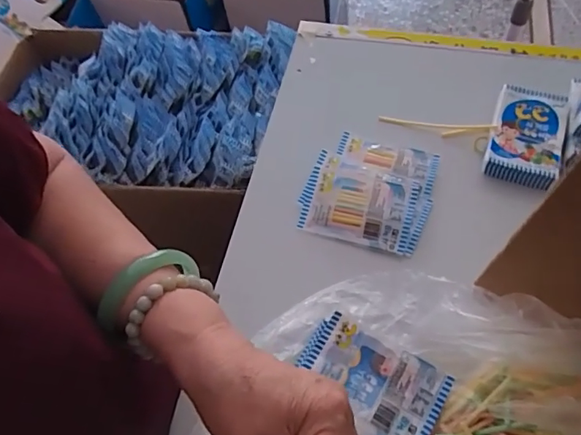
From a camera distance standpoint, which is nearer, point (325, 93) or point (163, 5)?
point (325, 93)

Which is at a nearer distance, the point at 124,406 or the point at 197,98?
the point at 124,406

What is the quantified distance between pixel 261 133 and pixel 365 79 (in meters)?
0.15

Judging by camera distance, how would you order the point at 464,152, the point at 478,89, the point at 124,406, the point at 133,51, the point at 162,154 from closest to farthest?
the point at 124,406, the point at 464,152, the point at 478,89, the point at 162,154, the point at 133,51

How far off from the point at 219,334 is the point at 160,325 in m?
0.04

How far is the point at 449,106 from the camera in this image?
0.57m

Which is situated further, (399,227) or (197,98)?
(197,98)

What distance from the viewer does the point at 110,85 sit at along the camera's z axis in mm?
696

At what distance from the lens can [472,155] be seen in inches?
19.26

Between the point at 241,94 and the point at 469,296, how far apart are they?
455 mm

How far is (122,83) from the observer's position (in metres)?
0.69

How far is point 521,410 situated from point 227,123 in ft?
1.57

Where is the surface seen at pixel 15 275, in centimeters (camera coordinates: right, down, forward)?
(-13.4, 2.8, 25.0)

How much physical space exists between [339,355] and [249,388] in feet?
0.43

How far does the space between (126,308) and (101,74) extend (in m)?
0.50

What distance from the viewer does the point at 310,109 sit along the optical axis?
604 mm

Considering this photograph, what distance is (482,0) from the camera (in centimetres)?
159.0

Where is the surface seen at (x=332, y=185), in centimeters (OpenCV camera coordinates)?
(4.1, -3.2, 46.4)

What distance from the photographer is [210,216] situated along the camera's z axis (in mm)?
618

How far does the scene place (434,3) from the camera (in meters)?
1.63

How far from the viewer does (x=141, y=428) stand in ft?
1.07

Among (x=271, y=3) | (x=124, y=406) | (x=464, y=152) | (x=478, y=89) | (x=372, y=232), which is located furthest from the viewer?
(x=271, y=3)

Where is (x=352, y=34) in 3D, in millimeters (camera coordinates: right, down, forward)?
(78, -230, 591)
